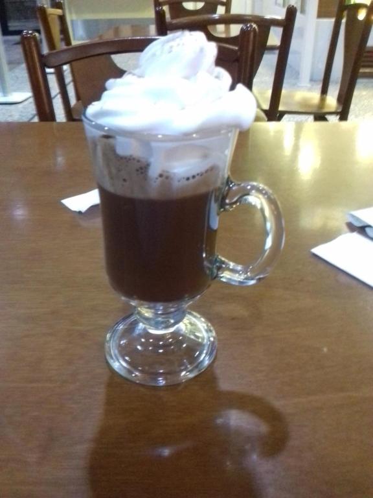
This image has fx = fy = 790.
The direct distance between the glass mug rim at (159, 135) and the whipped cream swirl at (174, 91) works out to 34 millimetres.
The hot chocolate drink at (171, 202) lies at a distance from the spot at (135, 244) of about 32 millimetres.
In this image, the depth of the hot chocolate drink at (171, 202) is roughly 391 millimetres.
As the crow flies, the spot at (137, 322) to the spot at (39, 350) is 60 millimetres.
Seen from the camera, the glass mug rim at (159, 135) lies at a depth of 365 millimetres.
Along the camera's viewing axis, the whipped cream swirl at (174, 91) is 387 millimetres out.
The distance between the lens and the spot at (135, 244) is 407 millimetres.
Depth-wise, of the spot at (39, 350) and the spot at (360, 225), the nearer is the spot at (39, 350).
